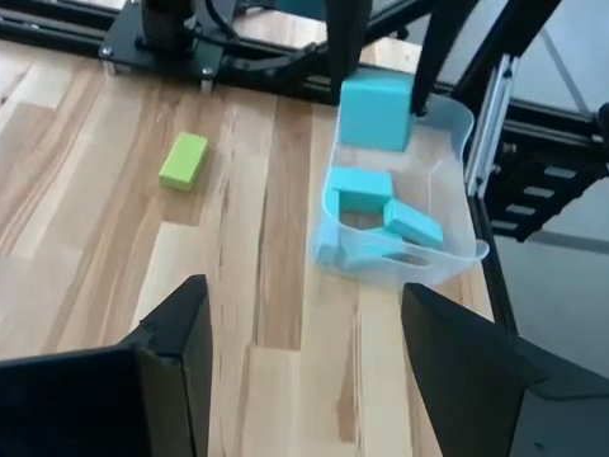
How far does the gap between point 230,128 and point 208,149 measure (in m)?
0.041

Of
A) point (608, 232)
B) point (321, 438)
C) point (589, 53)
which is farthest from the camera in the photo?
point (589, 53)

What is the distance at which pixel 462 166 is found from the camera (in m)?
0.491

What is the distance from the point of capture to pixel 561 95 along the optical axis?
7.610 feet

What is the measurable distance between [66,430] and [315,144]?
44.5cm

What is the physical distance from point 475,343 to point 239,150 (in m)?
0.398

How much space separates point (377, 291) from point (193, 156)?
0.218 metres

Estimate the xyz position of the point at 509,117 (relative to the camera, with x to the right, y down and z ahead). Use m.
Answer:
(0.283, -0.154, 0.567)

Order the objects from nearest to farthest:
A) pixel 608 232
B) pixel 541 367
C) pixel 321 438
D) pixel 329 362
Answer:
pixel 541 367 < pixel 321 438 < pixel 329 362 < pixel 608 232

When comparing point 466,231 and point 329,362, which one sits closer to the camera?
point 329,362

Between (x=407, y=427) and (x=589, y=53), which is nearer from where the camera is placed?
(x=407, y=427)

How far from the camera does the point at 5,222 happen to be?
0.337 metres

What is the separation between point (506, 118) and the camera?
1.858 ft

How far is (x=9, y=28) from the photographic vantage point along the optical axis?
451 millimetres

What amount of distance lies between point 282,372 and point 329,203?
15.4 cm

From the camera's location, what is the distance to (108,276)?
0.331 metres

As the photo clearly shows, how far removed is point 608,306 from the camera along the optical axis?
1.547m

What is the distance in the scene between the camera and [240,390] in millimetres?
303

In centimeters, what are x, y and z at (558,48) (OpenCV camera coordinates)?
(164.9, -116.4, 265.1)

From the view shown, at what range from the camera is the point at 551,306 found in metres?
1.493

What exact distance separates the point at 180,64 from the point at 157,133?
0.319 feet

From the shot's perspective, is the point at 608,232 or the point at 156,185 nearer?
the point at 156,185

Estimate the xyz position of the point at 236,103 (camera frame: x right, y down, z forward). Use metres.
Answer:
(-0.079, -0.146, 0.480)
